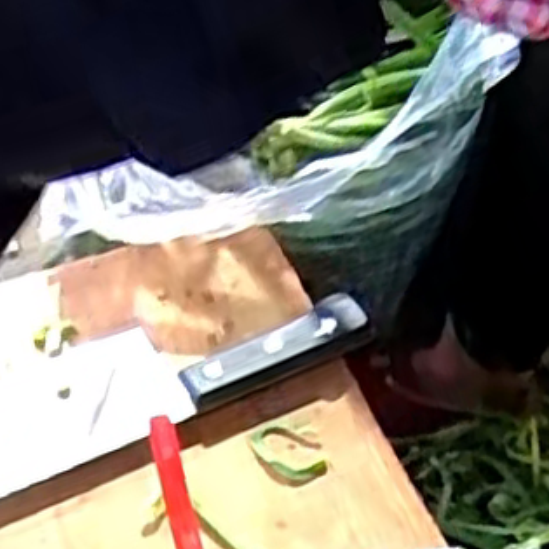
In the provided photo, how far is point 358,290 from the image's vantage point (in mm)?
681

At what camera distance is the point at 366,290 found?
686 millimetres

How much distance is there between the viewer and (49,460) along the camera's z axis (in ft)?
1.594

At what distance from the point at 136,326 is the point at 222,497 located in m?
0.110

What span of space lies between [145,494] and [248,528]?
0.049 m

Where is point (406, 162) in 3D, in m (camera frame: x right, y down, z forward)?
(0.072, -0.061, 0.587)

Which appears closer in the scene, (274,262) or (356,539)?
(356,539)

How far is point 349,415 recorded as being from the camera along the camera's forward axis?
50.8cm

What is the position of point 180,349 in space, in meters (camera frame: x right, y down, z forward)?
(-0.048, 0.038, 0.535)

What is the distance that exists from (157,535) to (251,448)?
0.060m

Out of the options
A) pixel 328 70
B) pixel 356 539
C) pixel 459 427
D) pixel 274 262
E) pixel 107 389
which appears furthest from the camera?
pixel 459 427

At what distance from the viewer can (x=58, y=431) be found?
498 mm

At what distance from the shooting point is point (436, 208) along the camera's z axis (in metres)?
0.651

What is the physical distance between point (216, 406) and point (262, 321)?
0.225ft

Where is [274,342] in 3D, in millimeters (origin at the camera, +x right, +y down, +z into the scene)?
(0, 33, 517)

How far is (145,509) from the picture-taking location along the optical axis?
1.544ft

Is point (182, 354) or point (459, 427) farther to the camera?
point (459, 427)

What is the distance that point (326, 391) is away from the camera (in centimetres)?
51.6

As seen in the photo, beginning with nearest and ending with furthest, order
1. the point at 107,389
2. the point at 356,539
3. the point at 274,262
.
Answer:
the point at 356,539 → the point at 107,389 → the point at 274,262

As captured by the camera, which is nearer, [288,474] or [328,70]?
[328,70]

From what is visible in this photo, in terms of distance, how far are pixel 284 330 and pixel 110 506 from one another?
12.0 cm

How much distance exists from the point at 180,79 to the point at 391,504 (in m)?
0.257

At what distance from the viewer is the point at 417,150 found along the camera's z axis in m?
0.589
